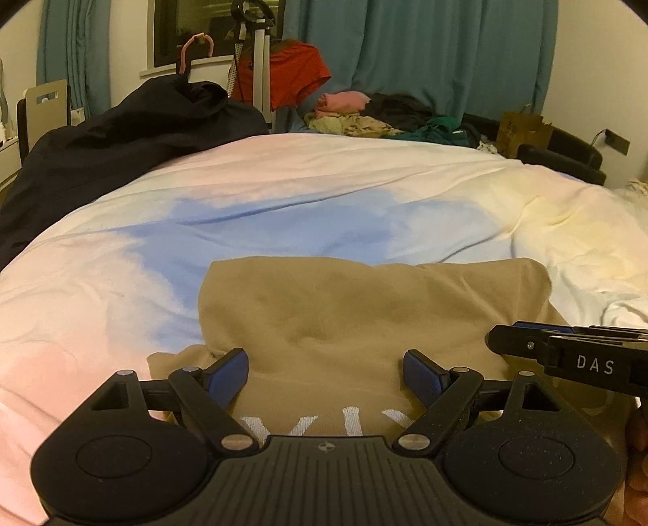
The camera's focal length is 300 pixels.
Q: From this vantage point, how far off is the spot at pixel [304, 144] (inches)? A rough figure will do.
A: About 17 in from the camera.
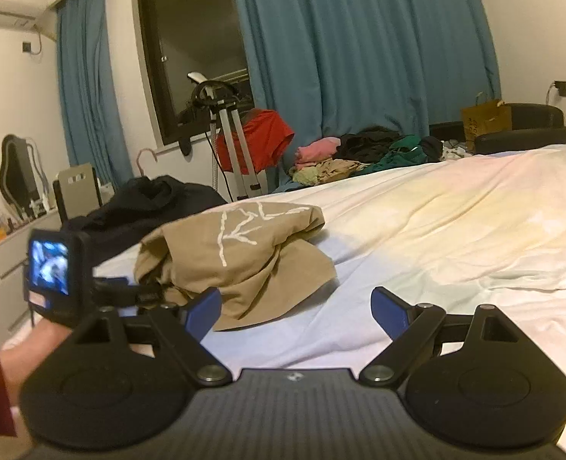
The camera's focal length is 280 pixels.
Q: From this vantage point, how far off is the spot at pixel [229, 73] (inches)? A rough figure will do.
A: About 67 in from the camera.
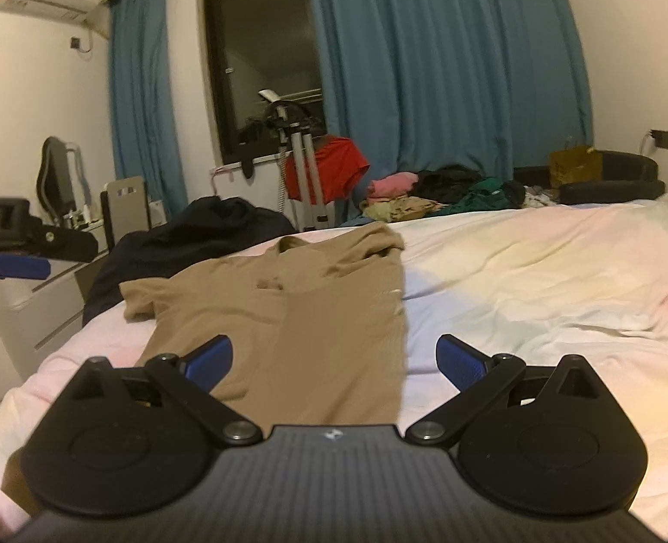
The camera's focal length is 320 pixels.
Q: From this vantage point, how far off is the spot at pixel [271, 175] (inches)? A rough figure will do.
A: About 70 in from the camera.
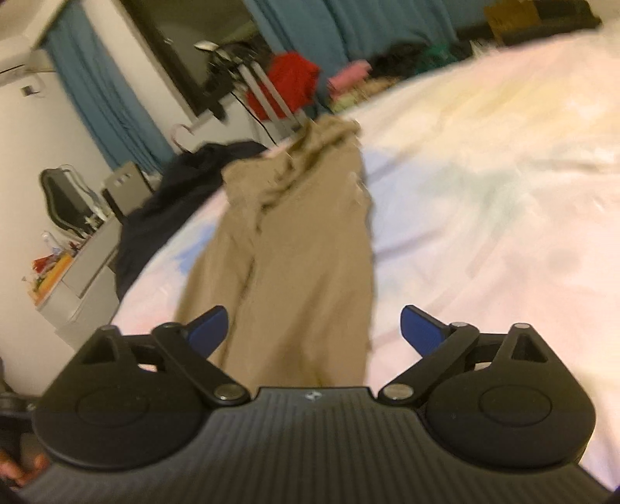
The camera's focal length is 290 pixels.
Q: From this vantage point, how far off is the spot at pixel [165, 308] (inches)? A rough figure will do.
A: About 16 in from the camera.
